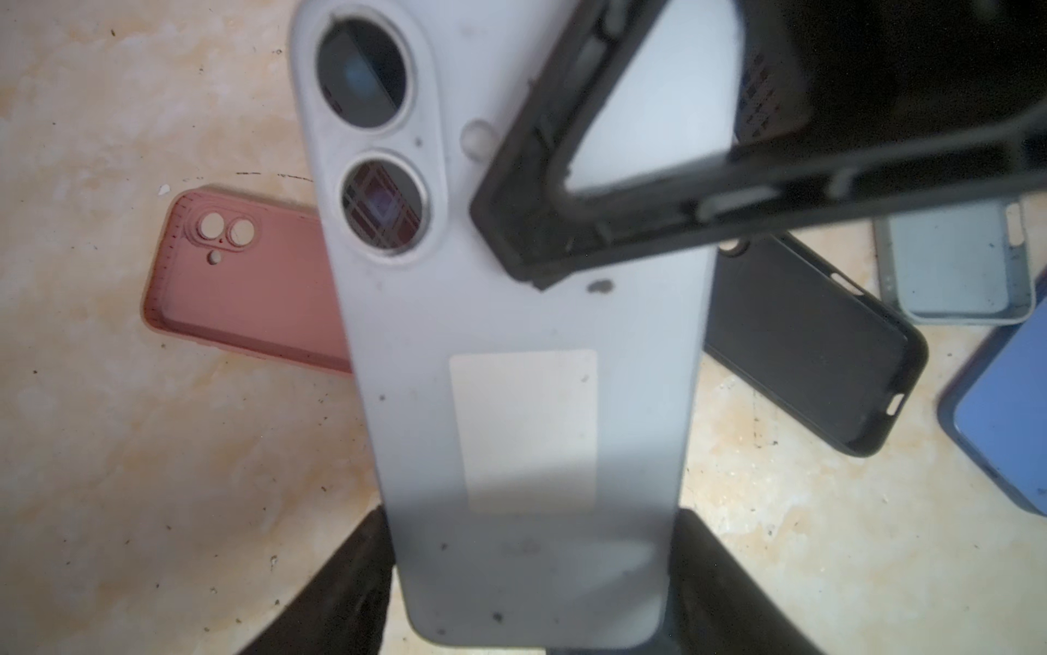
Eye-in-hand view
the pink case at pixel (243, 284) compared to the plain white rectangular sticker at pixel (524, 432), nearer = plain white rectangular sticker
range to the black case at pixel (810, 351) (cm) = 19.8
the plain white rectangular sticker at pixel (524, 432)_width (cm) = 2.9
